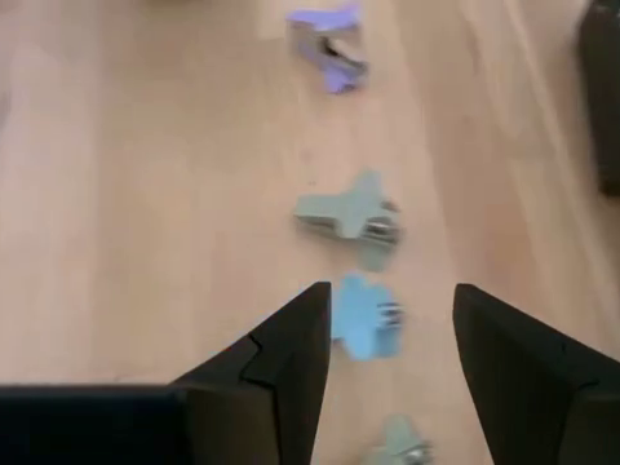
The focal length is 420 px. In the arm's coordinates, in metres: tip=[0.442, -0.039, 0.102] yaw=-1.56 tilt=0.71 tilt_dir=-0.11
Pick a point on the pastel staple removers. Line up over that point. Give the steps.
Pastel staple removers: at (363, 317)
Going straight down, the gripper lands at: (364, 334)
Offset right in the picture ~ -0.001 m
Offset up in the picture ~ 0.007 m
Picture right, in the arm's axes = (cos(yaw), sin(yaw)) = (cos(-1.56), sin(-1.56)) = (0.011, -1.000)
Picture up, in the arm's axes = (-sin(yaw), cos(yaw)) = (1.000, 0.011)
Move = offset right * picture right + offset up * picture up = -0.001 * (0.011, -1.000) + 0.007 * (1.000, 0.011) = (0.007, 0.001) m
New position = tip + move = (0.442, -0.039) + (0.007, 0.001) = (0.449, -0.038) m
Distance to move = sqrt(0.007**2 + 0.001**2) = 0.007 m
Lined up to begin with (within 0.02 m)? 0.007 < 0.02, so yes
